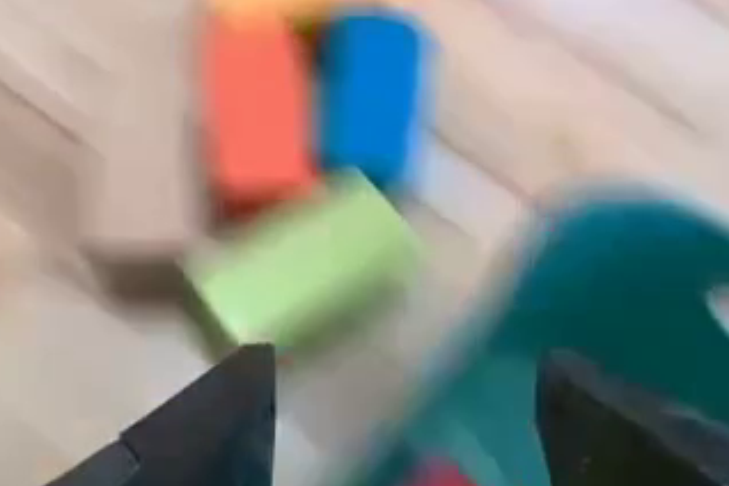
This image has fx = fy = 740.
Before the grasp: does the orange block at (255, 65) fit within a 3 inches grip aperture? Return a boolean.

True

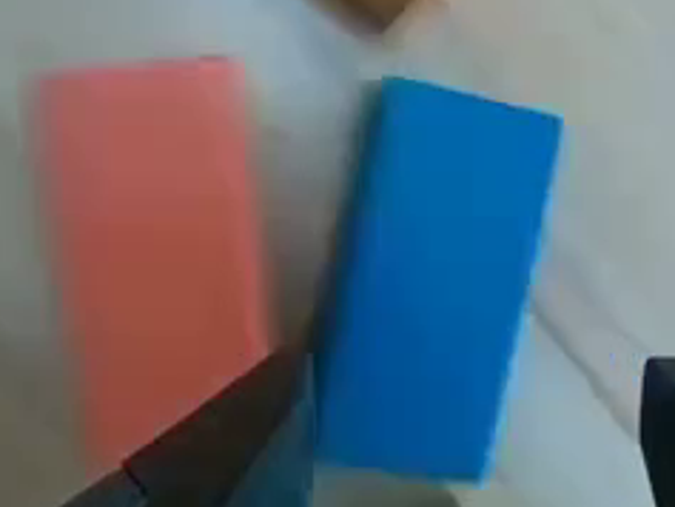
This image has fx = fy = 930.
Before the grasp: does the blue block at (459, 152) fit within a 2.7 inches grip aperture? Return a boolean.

True

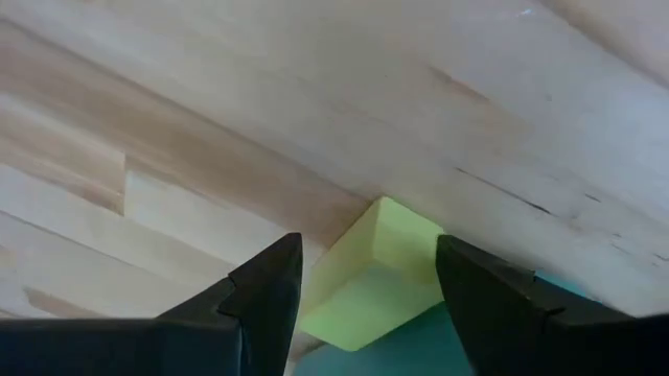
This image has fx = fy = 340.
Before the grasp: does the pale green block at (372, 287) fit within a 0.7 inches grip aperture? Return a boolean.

False

